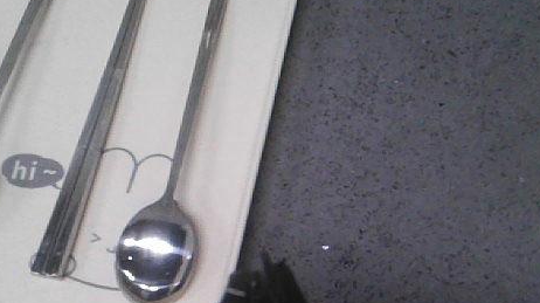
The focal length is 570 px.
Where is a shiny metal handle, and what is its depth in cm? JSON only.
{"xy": [54, 252], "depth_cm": 27.6}
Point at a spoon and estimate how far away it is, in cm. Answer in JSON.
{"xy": [156, 252], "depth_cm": 26.6}
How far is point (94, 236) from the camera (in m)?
0.283
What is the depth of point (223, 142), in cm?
30.2
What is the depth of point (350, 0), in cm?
34.0
